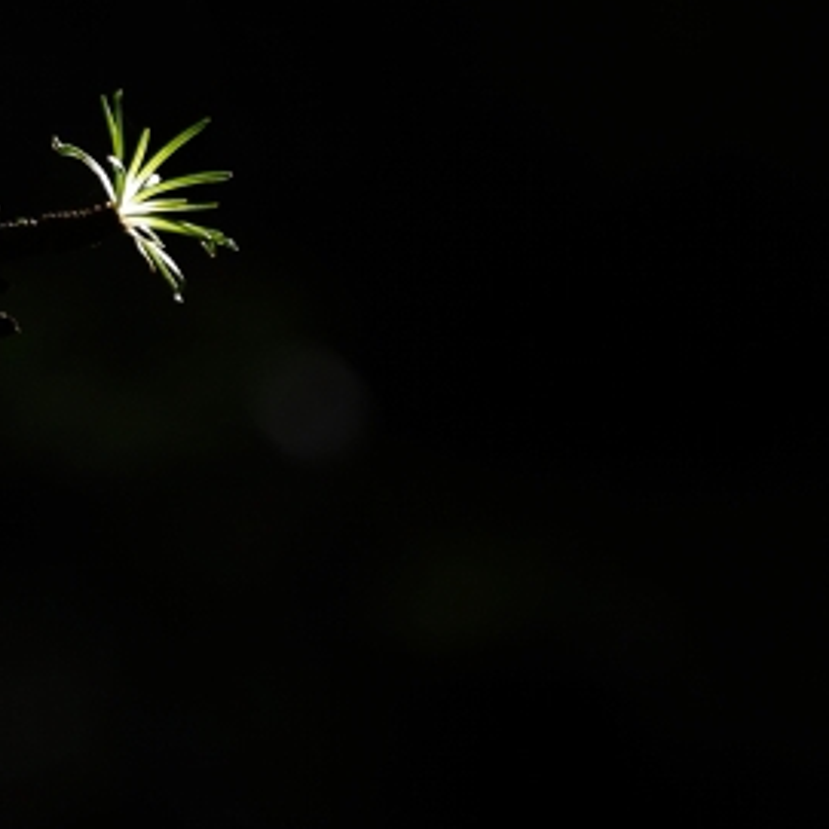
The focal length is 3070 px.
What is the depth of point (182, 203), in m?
0.825
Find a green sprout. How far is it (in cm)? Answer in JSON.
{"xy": [151, 191], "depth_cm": 83.5}
